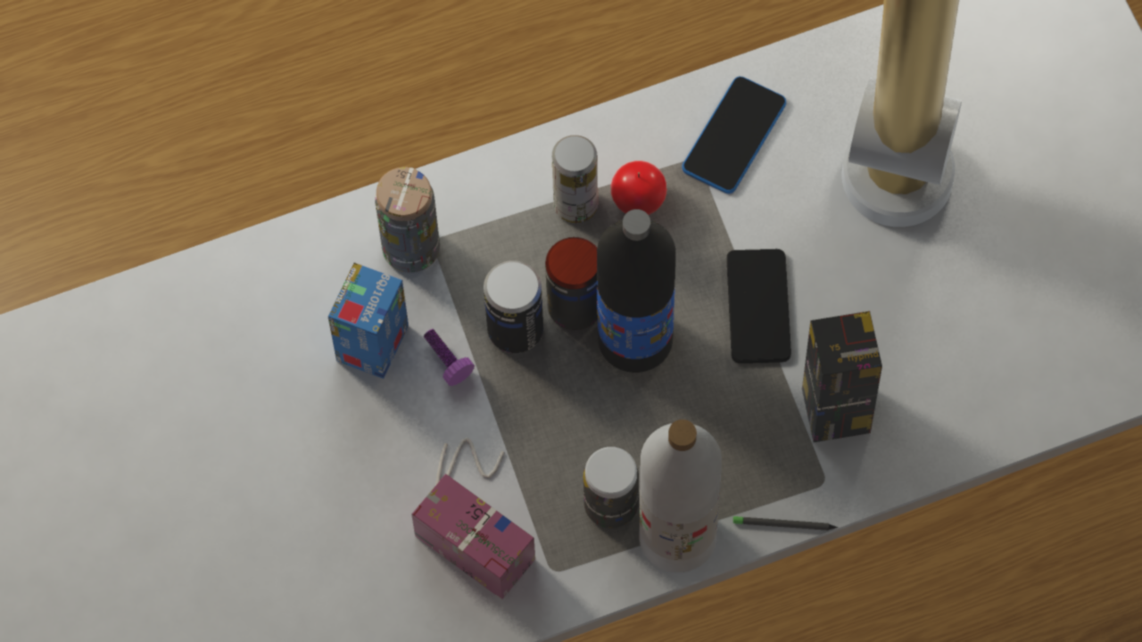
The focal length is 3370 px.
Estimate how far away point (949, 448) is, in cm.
387.7
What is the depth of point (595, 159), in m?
3.889
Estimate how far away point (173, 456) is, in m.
3.886
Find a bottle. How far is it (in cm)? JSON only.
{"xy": [635, 292], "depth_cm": 371.9}
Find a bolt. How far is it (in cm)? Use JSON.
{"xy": [450, 360], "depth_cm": 390.2}
